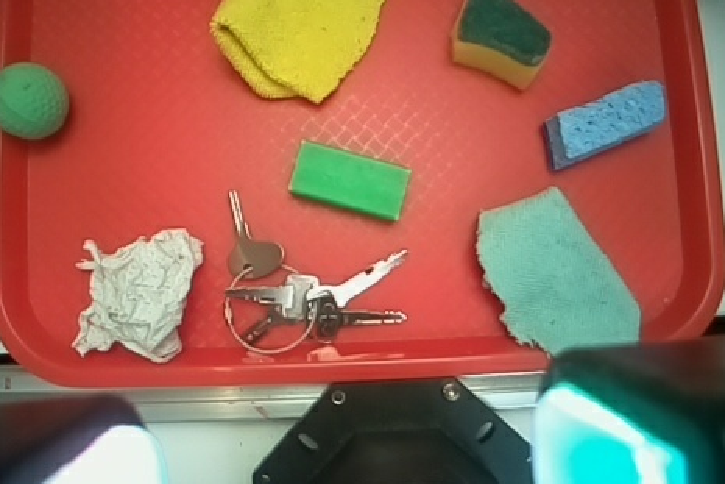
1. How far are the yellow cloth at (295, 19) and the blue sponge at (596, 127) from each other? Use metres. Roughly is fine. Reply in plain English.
The segment joining the yellow cloth at (295, 19) and the blue sponge at (596, 127) has a length of 0.18 m.
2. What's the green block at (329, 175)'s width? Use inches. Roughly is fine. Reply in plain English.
The green block at (329, 175) has a width of 1 in.
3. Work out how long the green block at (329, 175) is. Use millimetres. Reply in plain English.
Tip to tip, the green block at (329, 175) measures about 61 mm.
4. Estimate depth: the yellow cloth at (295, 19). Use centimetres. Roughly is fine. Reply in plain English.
The yellow cloth at (295, 19) lies at roughly 29 cm from the camera.
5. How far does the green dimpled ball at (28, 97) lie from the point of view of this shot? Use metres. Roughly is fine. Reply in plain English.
Relative to the camera, the green dimpled ball at (28, 97) sits at a depth of 0.26 m.
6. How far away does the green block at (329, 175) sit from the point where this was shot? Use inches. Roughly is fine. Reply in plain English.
From the lens, the green block at (329, 175) is about 11 in away.
